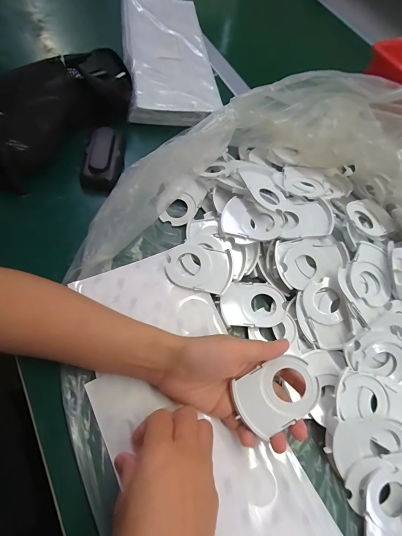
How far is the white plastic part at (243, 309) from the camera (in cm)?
34.4
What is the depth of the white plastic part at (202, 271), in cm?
35.4
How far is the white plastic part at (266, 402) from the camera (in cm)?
27.0
